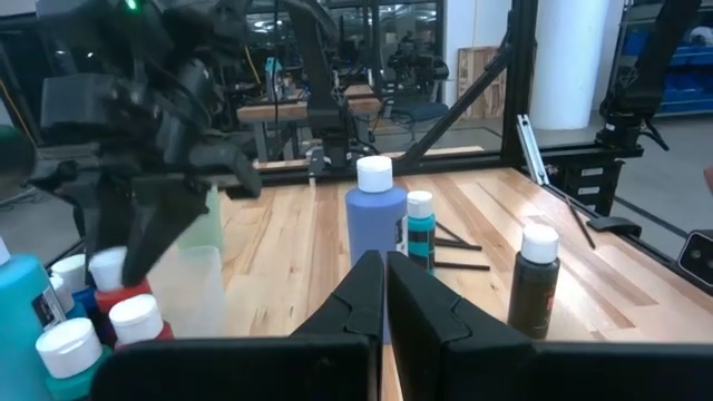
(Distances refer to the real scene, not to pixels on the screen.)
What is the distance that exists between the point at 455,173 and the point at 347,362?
73.4 centimetres

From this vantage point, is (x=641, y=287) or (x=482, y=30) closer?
(x=641, y=287)

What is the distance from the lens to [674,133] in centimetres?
377.5

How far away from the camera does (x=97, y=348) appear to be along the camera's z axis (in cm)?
21.8

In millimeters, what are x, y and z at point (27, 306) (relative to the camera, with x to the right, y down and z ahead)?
(-194, 60, 209)

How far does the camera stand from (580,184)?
74.9cm

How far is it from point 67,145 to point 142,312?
13.5 cm

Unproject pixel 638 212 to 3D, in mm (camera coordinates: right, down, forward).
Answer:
(1740, 49, 2219)

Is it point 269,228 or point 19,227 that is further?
point 19,227

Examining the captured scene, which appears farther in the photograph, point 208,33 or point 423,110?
point 423,110

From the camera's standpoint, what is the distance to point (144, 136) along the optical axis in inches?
10.30

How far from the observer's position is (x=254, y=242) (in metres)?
0.517

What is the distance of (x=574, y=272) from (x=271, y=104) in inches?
74.11

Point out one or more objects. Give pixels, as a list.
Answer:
- translucent cup (203, 241)

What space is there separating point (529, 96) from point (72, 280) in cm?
74.4

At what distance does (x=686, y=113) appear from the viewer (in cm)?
390.8

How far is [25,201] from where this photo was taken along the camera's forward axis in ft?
10.903

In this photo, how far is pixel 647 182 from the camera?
8.841ft
